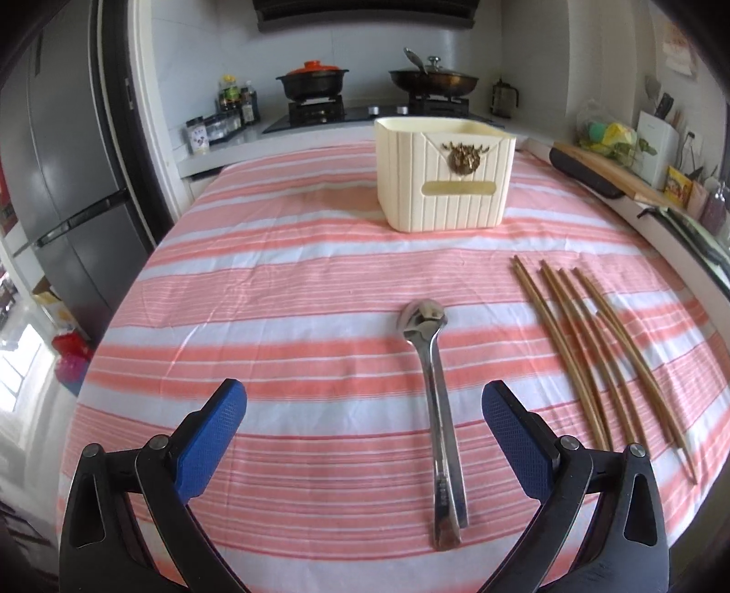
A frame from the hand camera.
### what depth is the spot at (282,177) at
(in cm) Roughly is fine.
about 51cm

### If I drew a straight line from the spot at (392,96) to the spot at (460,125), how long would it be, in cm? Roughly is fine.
about 92cm

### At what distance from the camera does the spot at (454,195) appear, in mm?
about 301mm

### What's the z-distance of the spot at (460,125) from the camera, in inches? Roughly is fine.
about 13in

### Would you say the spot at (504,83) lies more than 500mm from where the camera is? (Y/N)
Y

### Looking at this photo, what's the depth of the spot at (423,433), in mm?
about 165mm

